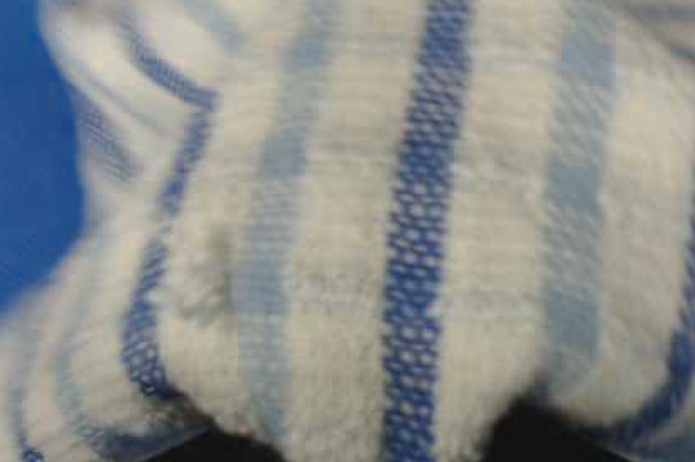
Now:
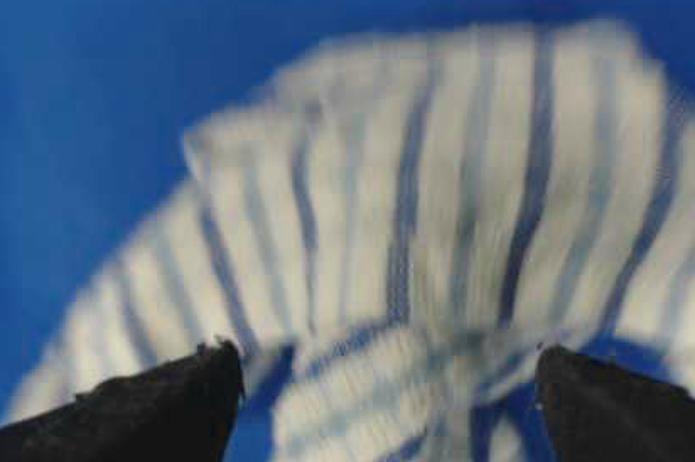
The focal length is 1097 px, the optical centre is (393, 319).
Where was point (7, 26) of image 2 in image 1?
out of view
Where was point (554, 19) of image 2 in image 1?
out of view
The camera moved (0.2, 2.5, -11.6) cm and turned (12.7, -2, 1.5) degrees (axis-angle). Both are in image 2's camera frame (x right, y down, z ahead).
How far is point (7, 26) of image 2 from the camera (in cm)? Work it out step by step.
Match in image 1: out of view, so can't triangulate
Depth by eye ≈ 32.0 cm
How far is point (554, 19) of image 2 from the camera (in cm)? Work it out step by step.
Match in image 1: out of view, so can't triangulate
Depth by eye ≈ 31.1 cm
